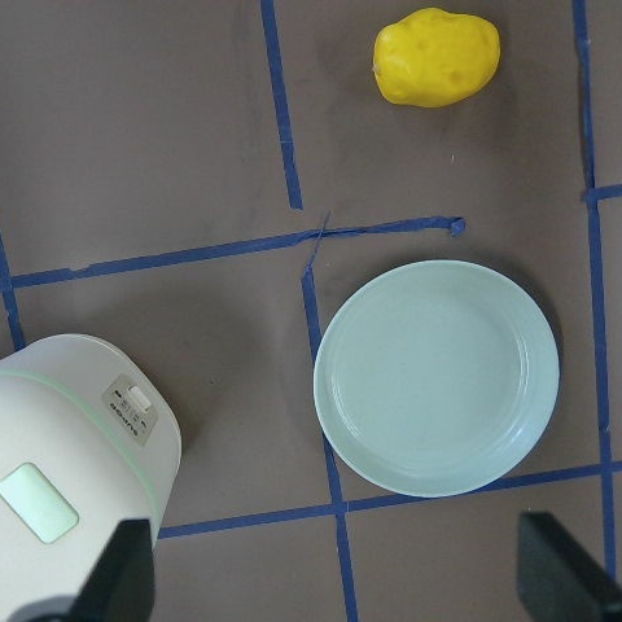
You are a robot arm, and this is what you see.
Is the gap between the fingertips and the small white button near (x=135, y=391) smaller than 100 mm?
No.

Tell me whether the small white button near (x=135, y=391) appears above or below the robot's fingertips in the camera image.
Above.

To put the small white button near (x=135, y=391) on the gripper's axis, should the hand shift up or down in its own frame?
Down.

